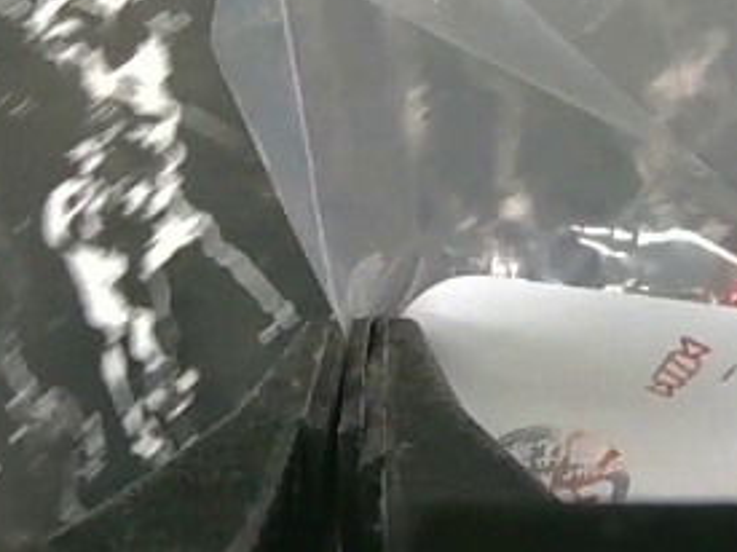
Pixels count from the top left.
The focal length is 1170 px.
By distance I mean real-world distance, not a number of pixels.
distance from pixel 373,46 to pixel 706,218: 103 millimetres.
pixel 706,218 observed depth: 298 millimetres.
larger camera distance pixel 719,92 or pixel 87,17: Pixel 87,17.
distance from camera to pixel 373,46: 325 millimetres.
